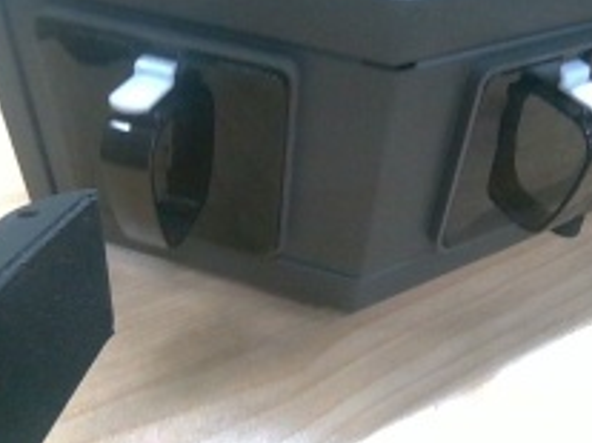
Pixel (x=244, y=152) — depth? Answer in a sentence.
I'd say 18.4 centimeters.
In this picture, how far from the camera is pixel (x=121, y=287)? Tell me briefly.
Looks like 24.0 centimeters.
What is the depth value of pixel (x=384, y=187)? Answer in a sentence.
That's 18.1 centimeters.
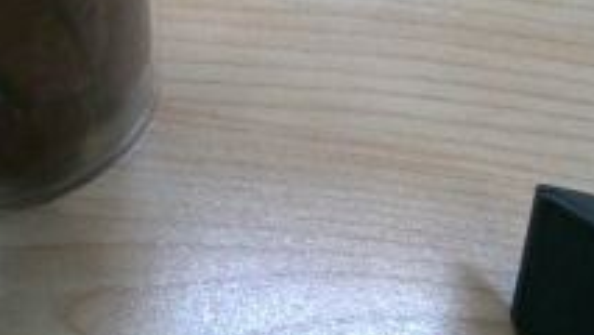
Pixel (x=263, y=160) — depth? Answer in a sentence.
I'd say 15.4 centimeters.
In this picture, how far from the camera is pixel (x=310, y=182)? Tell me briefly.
Looks like 15.2 centimeters.
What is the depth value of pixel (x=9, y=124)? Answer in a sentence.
That's 11.4 centimeters.
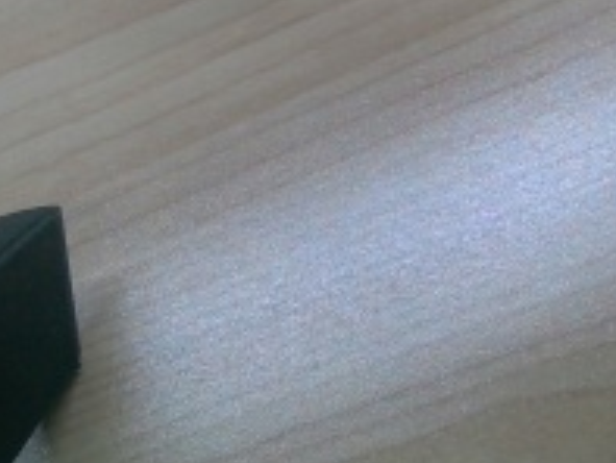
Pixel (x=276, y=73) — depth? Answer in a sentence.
I'd say 14.5 centimeters.
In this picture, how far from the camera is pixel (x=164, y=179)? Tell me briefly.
Looks like 13.7 centimeters.
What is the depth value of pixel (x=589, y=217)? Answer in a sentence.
That's 12.8 centimeters.
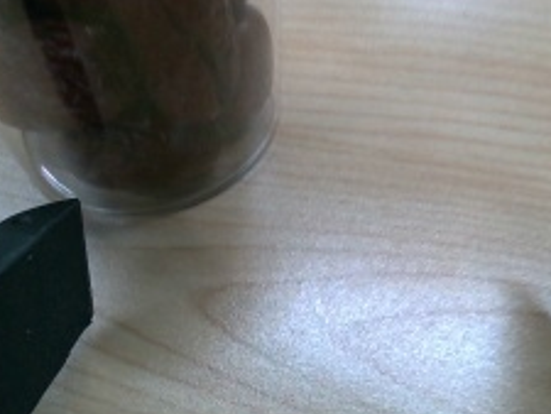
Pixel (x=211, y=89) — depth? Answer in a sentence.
I'd say 12.4 centimeters.
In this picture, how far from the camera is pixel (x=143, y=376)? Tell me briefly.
Looks like 13.3 centimeters.
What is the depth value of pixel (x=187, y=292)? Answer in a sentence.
That's 14.3 centimeters.
